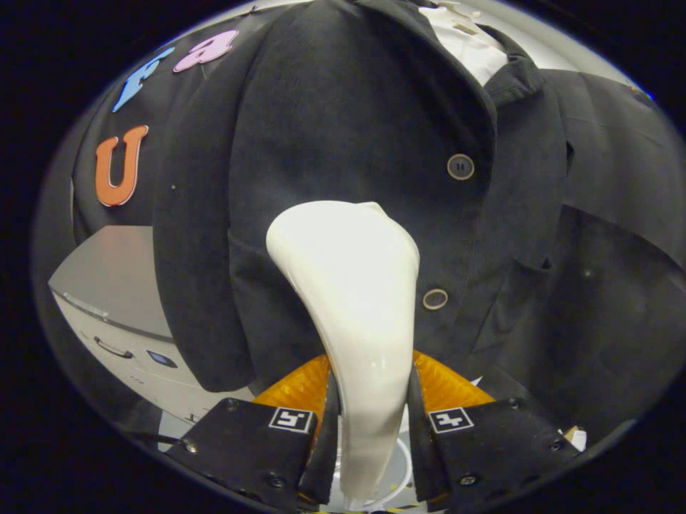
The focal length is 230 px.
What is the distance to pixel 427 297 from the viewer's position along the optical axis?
0.588 feet

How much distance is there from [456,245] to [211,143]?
206mm

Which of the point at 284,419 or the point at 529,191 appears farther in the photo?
the point at 529,191

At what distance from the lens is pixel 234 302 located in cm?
17.4

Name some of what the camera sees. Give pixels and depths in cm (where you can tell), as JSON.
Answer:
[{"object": "white garment steamer", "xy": [349, 285]}, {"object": "hanging dark jacket", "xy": [356, 121], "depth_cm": 12.9}]

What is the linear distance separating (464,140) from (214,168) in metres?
0.176

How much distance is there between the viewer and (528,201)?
0.557 feet

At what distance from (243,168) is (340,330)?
0.130 meters

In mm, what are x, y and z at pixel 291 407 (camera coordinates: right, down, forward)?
(-24, 71, 77)

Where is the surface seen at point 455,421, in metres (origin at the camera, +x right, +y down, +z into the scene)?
(0.036, 0.065, 0.054)

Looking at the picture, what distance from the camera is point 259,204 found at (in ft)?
0.471

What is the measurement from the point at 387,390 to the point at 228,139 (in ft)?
0.660

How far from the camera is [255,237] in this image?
151 millimetres

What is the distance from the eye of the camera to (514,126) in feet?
0.444

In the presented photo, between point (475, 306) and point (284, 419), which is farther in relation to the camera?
point (475, 306)

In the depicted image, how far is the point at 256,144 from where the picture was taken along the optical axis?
0.432 feet

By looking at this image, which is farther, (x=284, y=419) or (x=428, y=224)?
(x=428, y=224)

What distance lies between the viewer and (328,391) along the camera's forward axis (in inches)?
3.61
